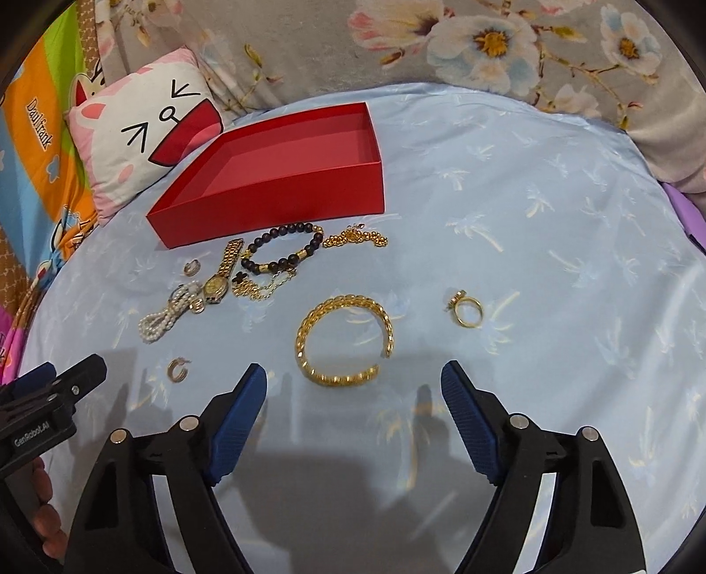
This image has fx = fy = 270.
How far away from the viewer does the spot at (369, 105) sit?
Looks like 0.395 metres.
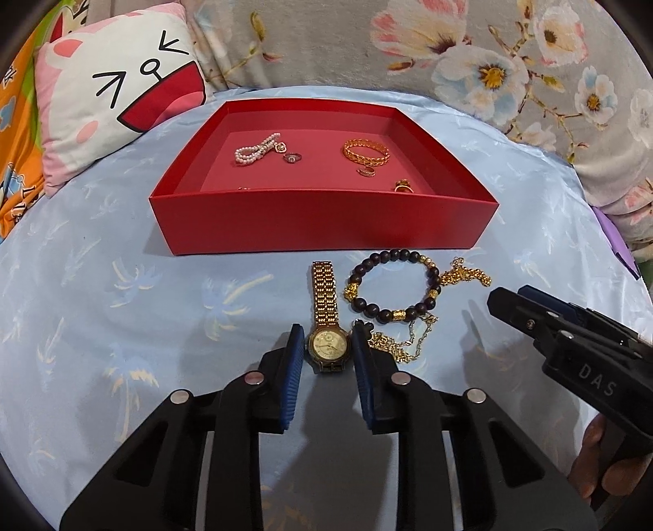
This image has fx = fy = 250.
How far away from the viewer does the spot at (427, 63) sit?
Looks like 0.347 metres.
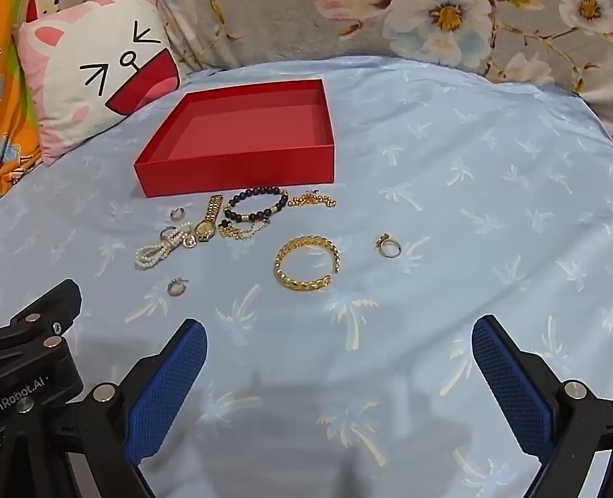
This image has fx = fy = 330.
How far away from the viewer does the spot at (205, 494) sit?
Looks like 0.166 metres.
